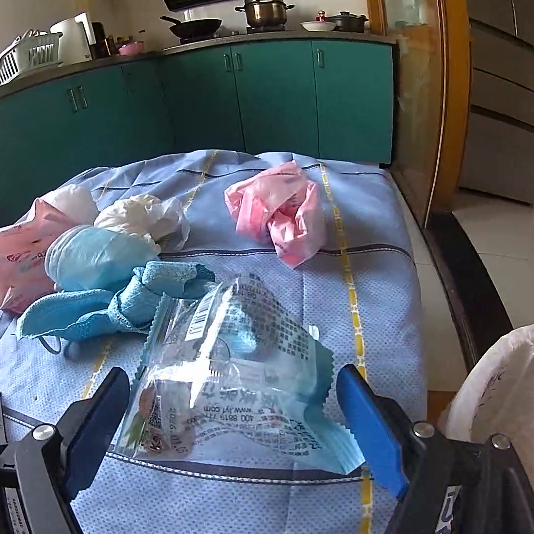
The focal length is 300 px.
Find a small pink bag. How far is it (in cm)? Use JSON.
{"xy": [278, 201], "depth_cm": 19.4}
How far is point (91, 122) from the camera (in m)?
0.944
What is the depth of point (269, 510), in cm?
10.5
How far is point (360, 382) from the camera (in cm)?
9.7
